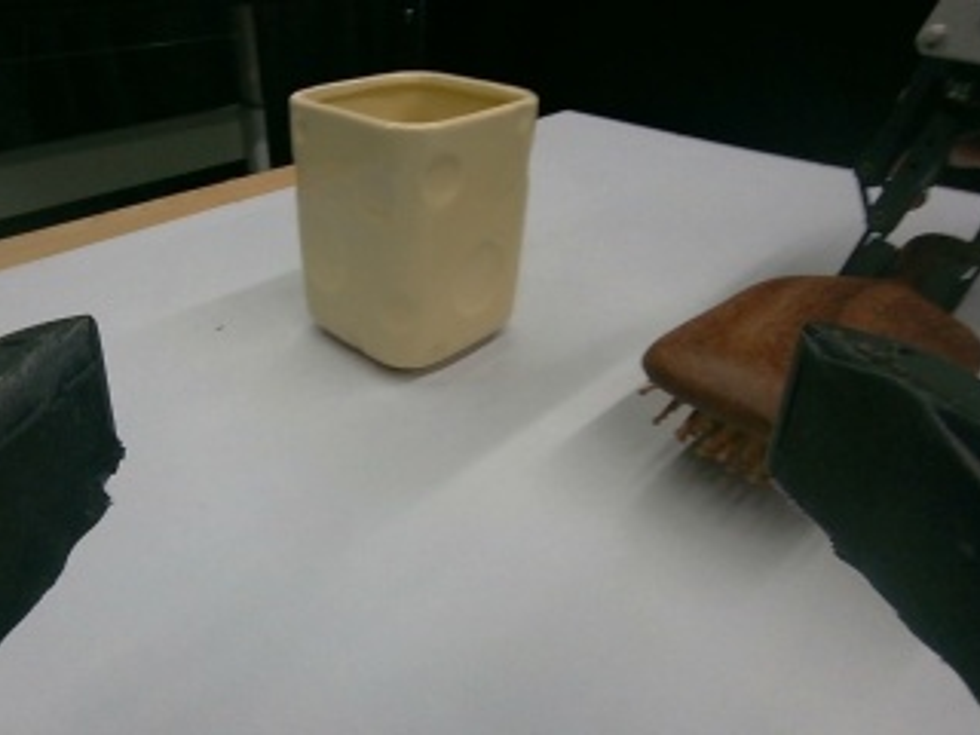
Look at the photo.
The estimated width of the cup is 0.096 m.
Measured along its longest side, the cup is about 0.138 m.
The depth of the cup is 0.233 m.
